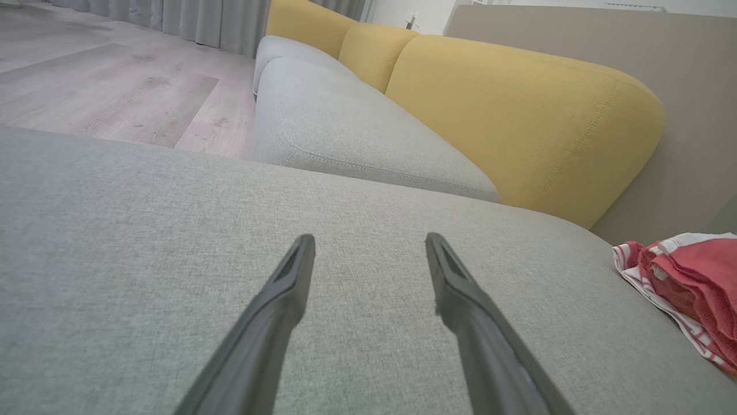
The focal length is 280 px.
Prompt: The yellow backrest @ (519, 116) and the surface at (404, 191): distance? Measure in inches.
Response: 21.6 in

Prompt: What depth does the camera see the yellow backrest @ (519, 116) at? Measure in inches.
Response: 28.7 in

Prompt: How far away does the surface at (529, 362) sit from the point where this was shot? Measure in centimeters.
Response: 6.0 cm

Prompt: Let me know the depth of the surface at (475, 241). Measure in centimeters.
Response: 28.8 cm

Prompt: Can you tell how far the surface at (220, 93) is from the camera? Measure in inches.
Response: 64.0 in

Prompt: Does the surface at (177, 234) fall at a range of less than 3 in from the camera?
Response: No

